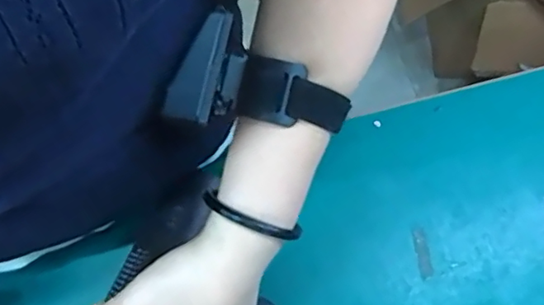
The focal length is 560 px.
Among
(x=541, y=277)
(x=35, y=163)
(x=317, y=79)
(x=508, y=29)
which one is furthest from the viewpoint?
(x=508, y=29)

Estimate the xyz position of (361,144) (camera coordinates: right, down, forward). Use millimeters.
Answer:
(83, -7, 509)

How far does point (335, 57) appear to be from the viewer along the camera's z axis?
303mm

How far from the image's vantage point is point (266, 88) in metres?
0.303

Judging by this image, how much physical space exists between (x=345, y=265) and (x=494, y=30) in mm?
745

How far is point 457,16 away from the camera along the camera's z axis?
1.149 meters

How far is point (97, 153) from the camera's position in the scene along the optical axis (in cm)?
31.6

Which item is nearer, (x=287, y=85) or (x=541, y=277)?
(x=287, y=85)

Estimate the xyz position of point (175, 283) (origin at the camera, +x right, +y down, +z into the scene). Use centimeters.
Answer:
(-5.2, 7.1, 30.9)

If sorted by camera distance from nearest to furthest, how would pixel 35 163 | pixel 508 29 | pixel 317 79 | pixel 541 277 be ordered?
1. pixel 35 163
2. pixel 317 79
3. pixel 541 277
4. pixel 508 29

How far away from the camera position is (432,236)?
482mm

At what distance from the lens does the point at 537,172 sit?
1.624 ft

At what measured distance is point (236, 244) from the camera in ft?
1.024

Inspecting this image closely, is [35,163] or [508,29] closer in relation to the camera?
[35,163]

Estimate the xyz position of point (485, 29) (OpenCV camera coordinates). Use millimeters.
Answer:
(412, -237, 1039)

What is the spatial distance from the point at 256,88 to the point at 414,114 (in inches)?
9.88

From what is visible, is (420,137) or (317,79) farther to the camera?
(420,137)

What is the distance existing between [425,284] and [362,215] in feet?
0.257

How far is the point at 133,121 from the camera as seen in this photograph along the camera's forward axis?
311mm

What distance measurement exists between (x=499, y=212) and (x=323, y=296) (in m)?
0.173

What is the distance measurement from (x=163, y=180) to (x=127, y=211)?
0.123ft

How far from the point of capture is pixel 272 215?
12.22 inches

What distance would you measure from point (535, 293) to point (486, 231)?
6.4 cm
